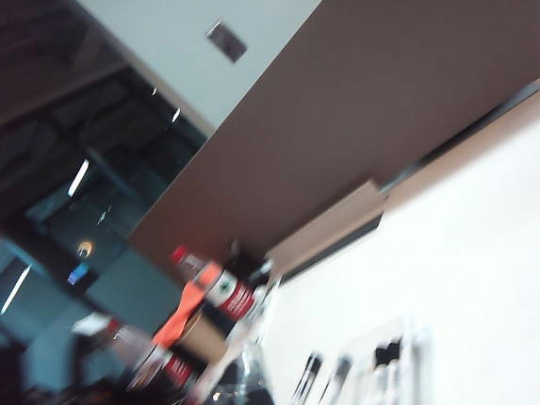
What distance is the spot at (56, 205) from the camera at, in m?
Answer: 3.135 metres from the camera.
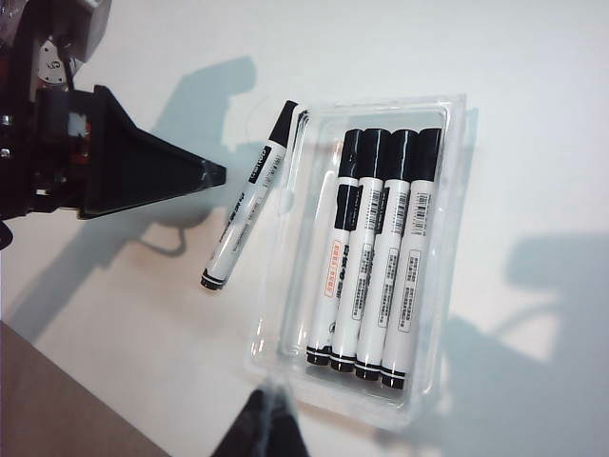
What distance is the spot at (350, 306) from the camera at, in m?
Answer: 0.249 metres from the camera.
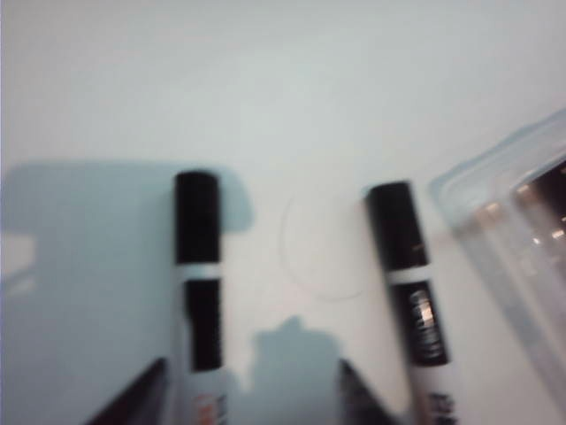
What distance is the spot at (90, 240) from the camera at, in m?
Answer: 0.136 metres from the camera.
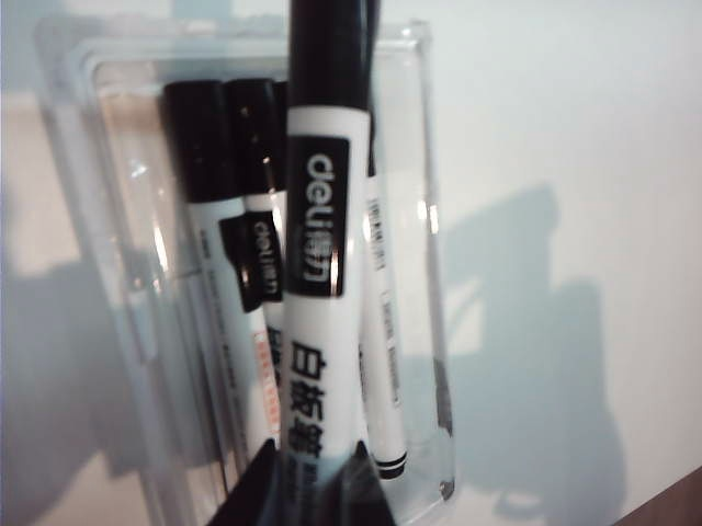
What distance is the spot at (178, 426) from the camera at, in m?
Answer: 0.153 metres from the camera.
